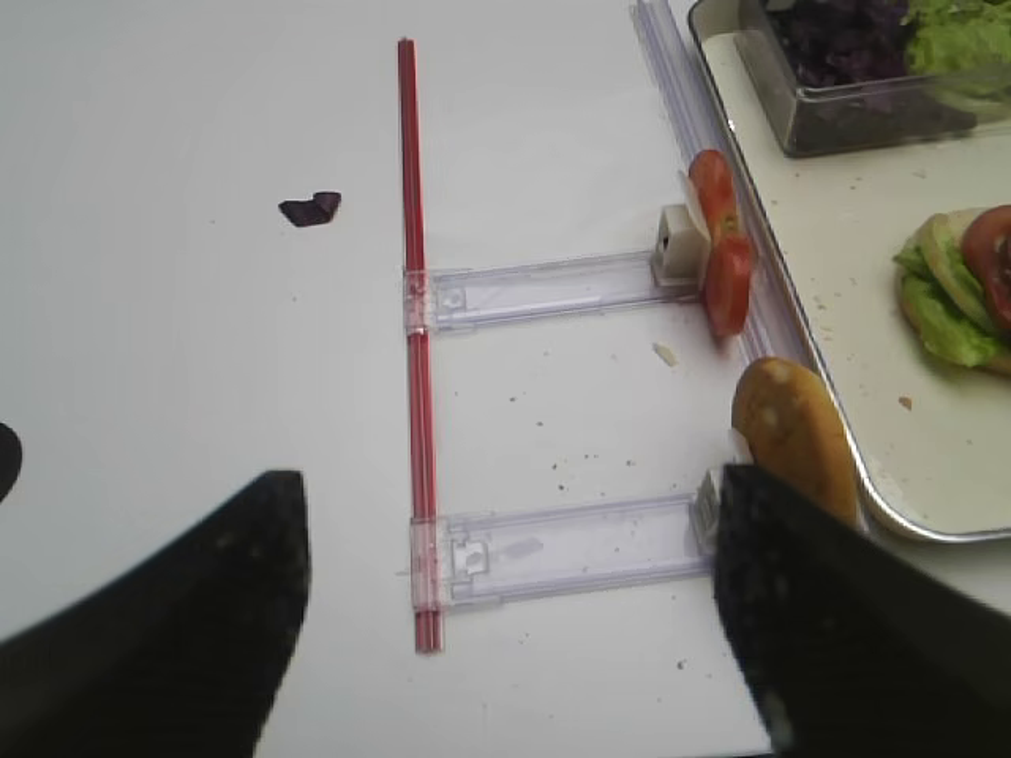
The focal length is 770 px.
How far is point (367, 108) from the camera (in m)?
0.502
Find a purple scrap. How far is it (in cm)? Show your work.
Pixel: (311, 207)
Edge pixels: (284, 217), (339, 203)
Size in the image = √((339 - 284)² + (217 - 203)²) = 57 px
True size ≈ 3.3 cm
Depth = focal length × true size / size in the image = 770 × 3.3 / 57 = 44.6 cm
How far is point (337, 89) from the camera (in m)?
0.514
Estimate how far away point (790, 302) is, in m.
0.371
